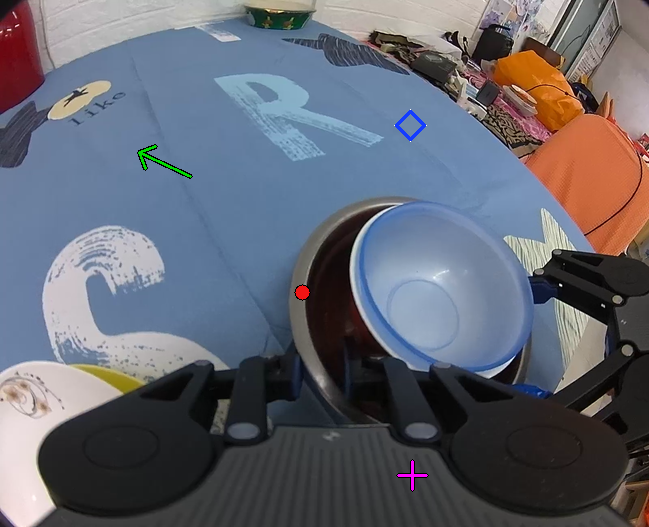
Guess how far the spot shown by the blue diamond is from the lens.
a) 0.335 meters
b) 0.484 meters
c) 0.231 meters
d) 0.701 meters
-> a) 0.335 meters
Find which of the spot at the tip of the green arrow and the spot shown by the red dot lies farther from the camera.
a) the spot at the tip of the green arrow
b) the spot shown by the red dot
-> a) the spot at the tip of the green arrow
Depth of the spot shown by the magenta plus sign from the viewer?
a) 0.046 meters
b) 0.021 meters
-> a) 0.046 meters
